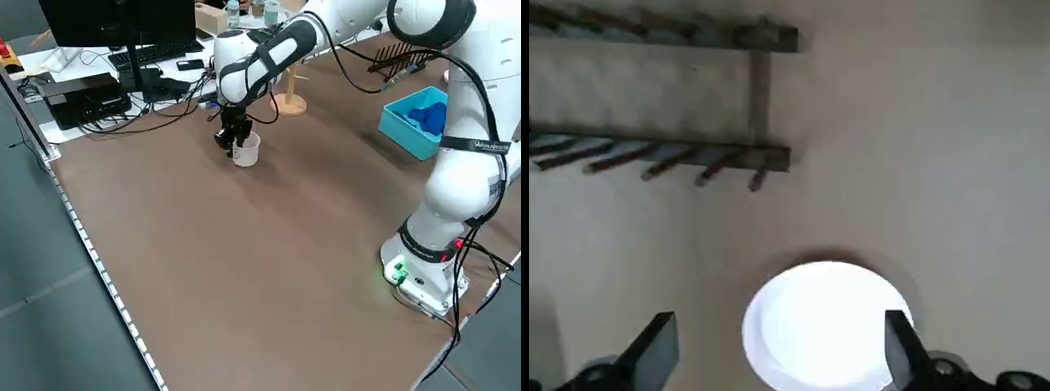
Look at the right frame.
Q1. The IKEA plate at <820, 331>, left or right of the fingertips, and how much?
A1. Right by 1.1 in.

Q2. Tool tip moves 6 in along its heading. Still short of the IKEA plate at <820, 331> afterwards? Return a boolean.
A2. True

